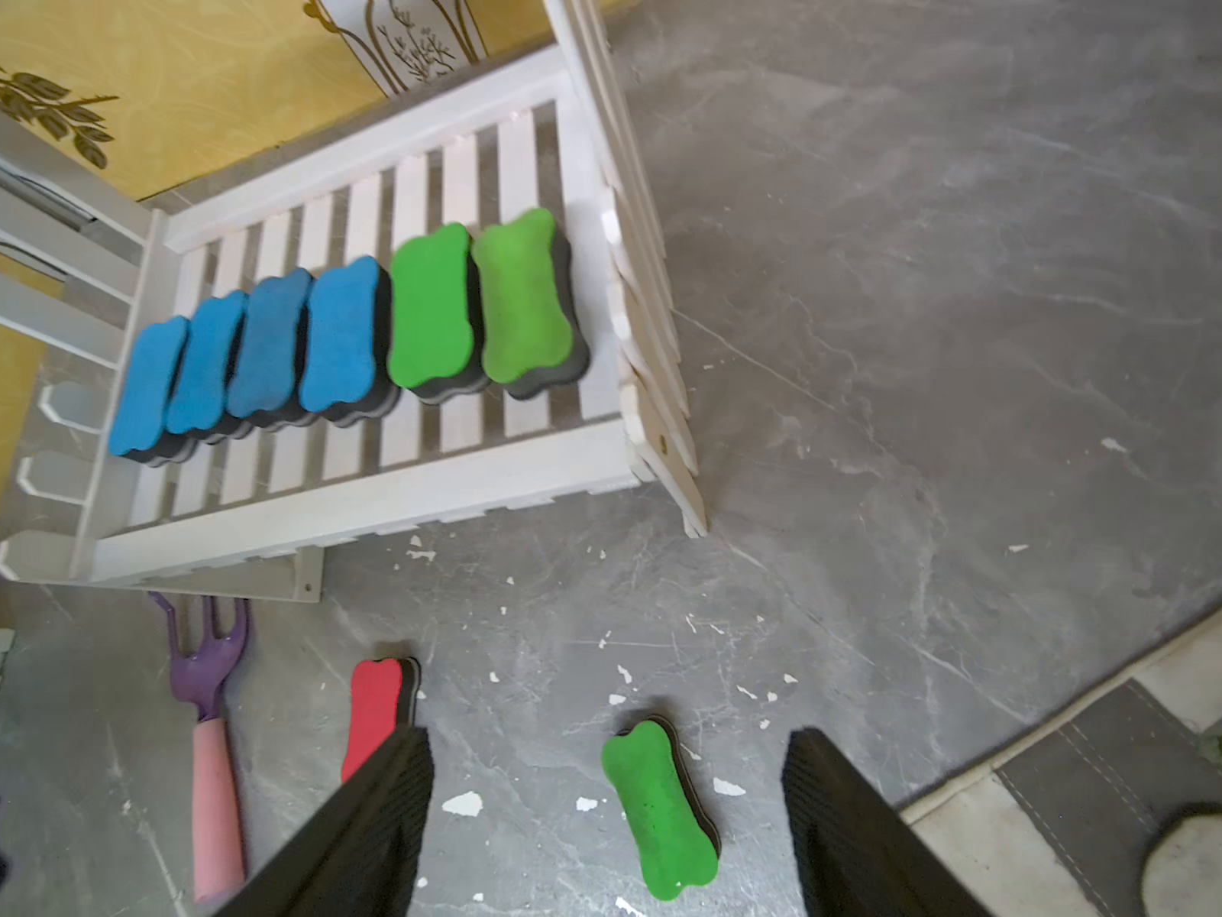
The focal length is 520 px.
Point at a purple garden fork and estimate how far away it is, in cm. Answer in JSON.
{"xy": [197, 673], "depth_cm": 38.7}
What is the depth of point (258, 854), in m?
0.341
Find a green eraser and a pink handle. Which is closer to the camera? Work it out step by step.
Green eraser: at (640, 759), depth ≈ 26.8 cm
Pink handle: at (212, 807), depth ≈ 34.0 cm
Compare the depths: 26.8 < 34.0
Closer: green eraser
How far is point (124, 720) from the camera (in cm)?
40.8
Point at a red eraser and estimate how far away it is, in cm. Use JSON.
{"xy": [386, 679], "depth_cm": 32.4}
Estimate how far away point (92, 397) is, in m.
0.271
